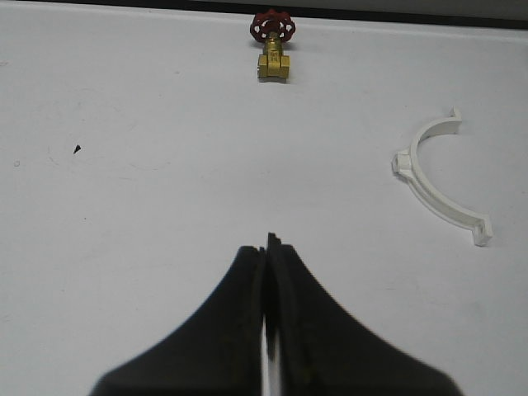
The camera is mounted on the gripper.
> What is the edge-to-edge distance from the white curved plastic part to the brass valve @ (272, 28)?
0.146 m
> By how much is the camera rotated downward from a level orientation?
58°
